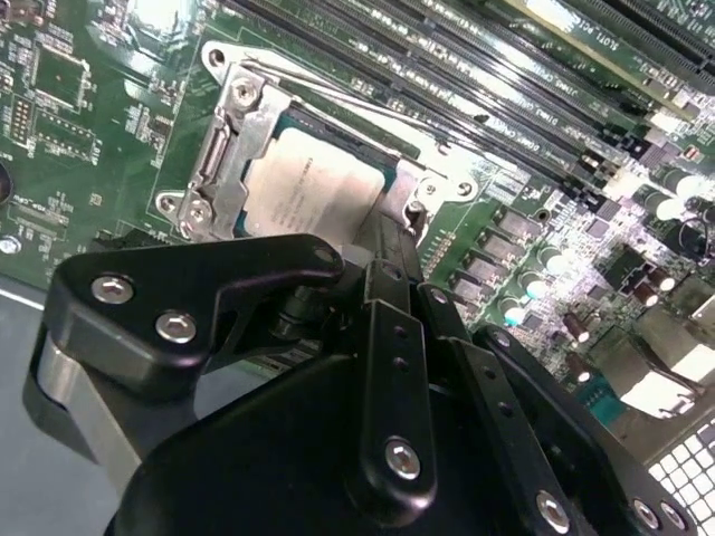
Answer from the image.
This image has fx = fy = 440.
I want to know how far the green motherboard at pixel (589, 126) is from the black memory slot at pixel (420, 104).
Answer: 5.7 cm
